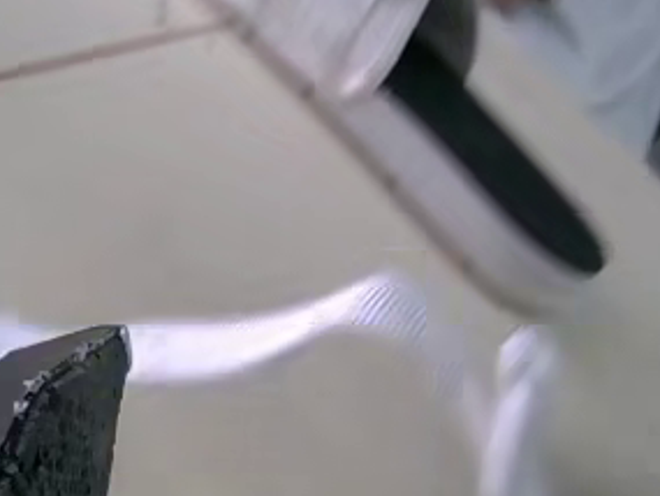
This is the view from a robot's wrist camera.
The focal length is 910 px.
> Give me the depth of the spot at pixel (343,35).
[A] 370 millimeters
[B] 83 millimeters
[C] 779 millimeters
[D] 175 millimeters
[A]
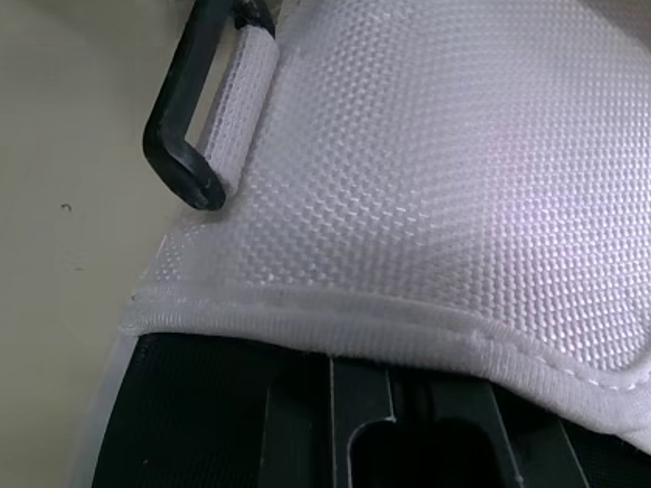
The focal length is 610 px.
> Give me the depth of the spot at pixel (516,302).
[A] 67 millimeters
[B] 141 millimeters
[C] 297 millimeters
[A]
